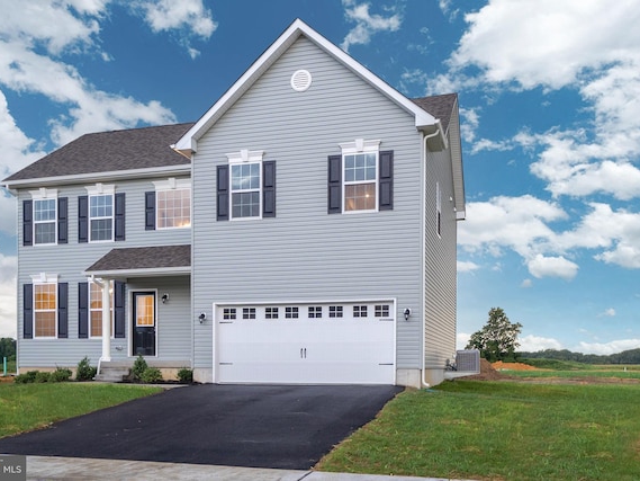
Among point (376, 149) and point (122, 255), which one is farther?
point (122, 255)

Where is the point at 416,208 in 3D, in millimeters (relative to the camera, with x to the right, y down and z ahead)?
(2597, -848, 17721)

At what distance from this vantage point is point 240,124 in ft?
64.4

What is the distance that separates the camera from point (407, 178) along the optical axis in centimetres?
1786

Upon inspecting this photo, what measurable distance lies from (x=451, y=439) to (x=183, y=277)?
1313cm

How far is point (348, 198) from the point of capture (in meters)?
18.4

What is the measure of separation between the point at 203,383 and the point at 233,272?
11.1 ft

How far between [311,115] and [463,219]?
42.7ft

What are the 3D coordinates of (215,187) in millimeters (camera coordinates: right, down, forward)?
(-3136, -1586, 19665)

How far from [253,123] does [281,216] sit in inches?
117

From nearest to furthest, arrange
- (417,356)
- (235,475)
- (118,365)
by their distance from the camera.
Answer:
(235,475) → (417,356) → (118,365)

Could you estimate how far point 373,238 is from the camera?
59.1ft

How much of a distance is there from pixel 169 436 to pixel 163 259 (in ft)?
32.1

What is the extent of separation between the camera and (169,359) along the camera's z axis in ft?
71.9

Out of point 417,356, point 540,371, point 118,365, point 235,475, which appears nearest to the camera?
point 235,475

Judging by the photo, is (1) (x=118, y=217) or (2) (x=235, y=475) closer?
(2) (x=235, y=475)

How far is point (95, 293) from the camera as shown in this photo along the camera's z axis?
23.3 meters

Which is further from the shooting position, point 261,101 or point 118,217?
point 118,217

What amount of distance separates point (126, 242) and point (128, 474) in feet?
47.9

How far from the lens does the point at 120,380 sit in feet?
67.2

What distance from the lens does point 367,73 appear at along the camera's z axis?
1812cm

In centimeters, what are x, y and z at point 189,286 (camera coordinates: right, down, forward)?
(-435, 153, 2185)

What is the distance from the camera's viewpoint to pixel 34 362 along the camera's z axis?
23.7 meters
